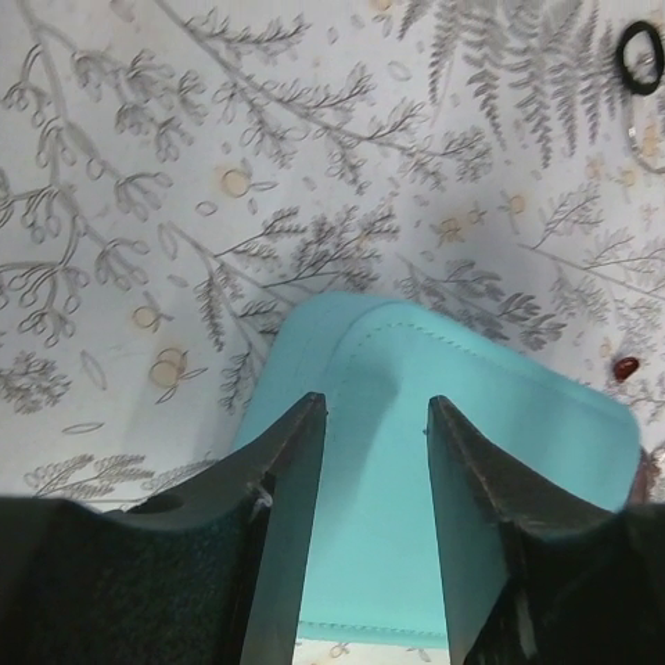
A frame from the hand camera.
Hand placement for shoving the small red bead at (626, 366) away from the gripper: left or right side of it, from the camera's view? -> Left
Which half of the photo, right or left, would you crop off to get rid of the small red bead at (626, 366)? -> Right
